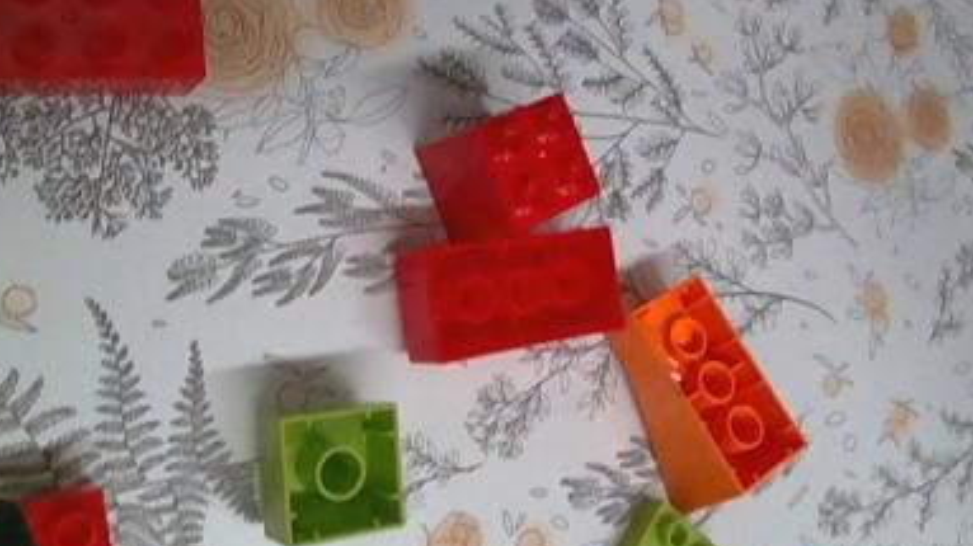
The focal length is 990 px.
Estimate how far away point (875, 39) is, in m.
0.413
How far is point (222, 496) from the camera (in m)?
0.255
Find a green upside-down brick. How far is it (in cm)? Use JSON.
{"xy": [339, 473], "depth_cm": 25.2}
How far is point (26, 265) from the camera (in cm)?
23.9
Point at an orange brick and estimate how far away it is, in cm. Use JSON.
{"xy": [715, 387], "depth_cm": 30.8}
